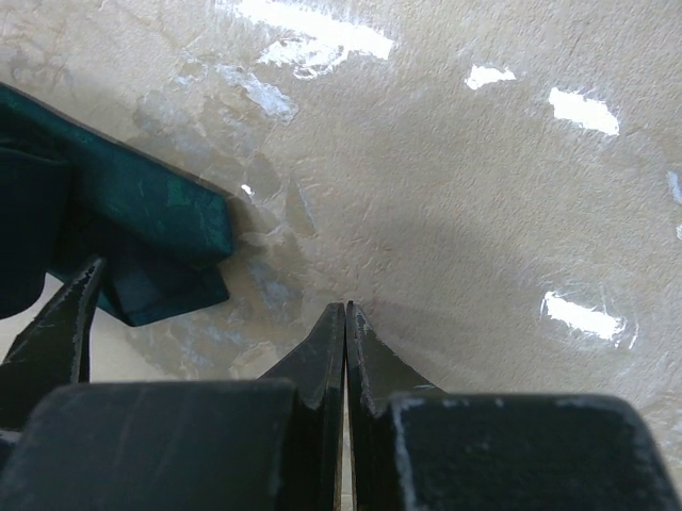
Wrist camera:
<question>Which is closer to the camera if you compare point (x=179, y=82) and point (x=586, y=137)?</question>
<answer>Point (x=586, y=137)</answer>
<question>Work out how far point (x=632, y=297) is from the camera's viewpoint. No need to be exact.</question>
<answer>~13 cm</answer>
<question>In the actual world, point (x=179, y=82) is how far from point (x=660, y=181)? No need to be exact.</question>
<answer>~16 cm</answer>
